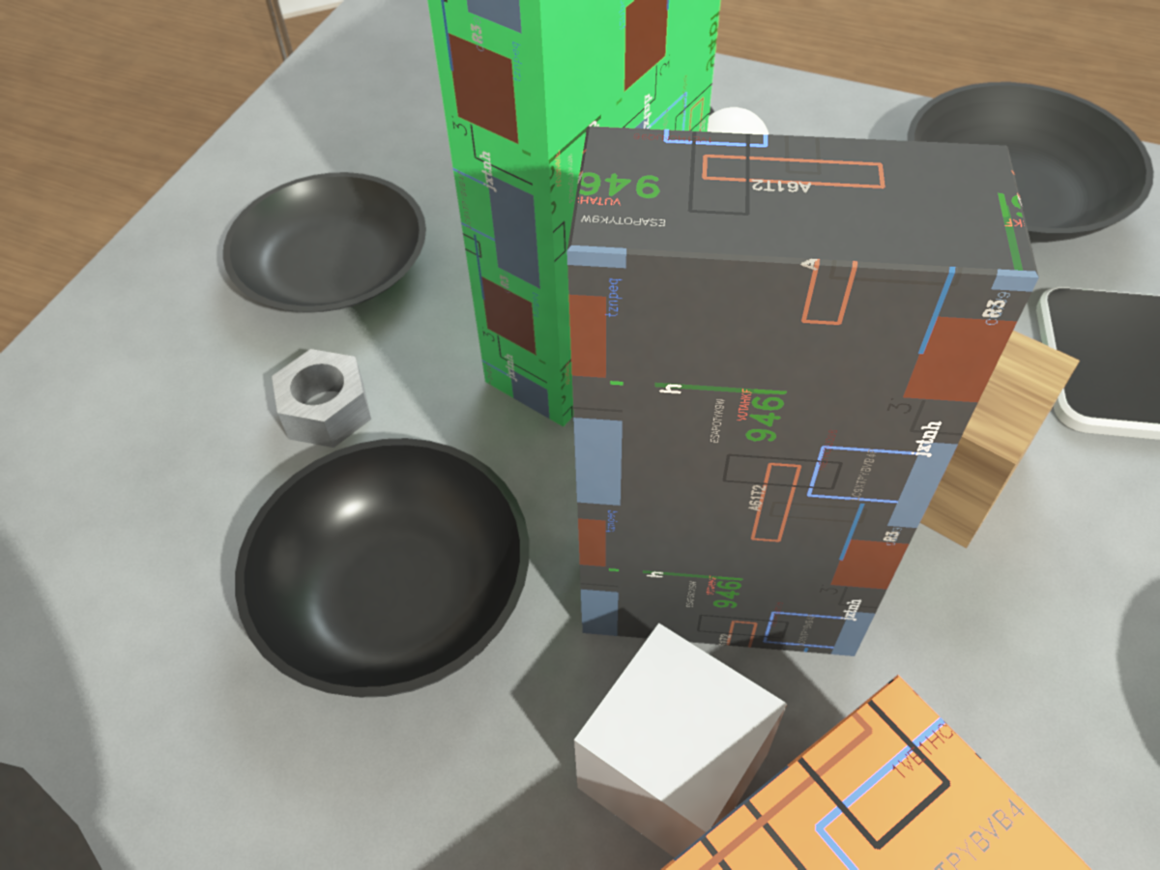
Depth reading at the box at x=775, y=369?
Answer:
0.217 m
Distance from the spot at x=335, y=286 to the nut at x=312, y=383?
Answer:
0.056 m
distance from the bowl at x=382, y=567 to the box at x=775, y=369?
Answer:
0.180 m
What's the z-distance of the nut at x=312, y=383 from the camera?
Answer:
0.391 m
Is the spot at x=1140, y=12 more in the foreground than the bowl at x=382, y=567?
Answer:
Nope
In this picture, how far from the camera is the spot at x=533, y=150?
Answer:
0.284 m
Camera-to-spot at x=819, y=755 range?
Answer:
0.247 m
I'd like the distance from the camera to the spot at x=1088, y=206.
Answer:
0.444 m
